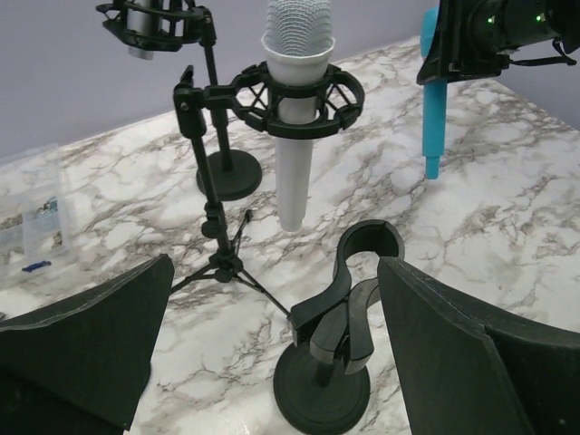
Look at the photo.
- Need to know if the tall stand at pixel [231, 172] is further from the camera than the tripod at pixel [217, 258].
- yep
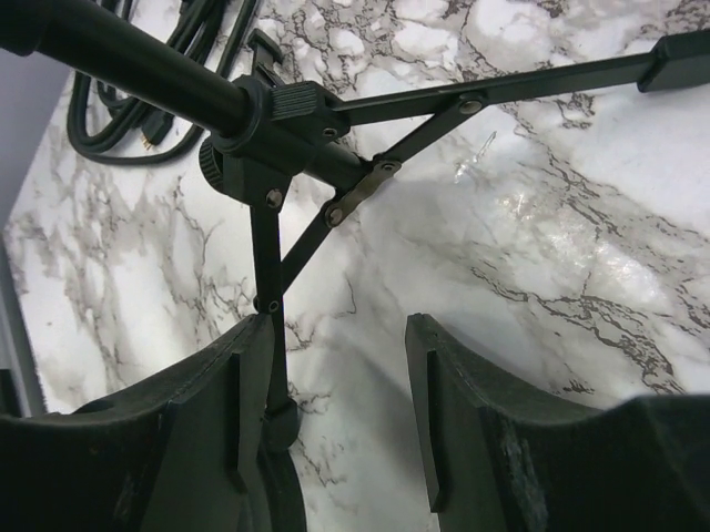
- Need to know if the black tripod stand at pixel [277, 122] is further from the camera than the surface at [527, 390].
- yep
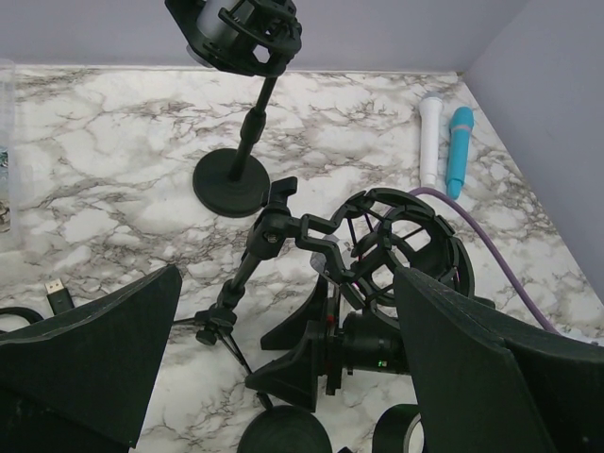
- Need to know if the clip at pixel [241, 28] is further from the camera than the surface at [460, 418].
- yep
